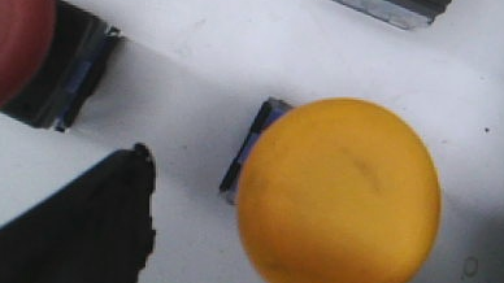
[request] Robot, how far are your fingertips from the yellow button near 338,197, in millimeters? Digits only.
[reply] 6
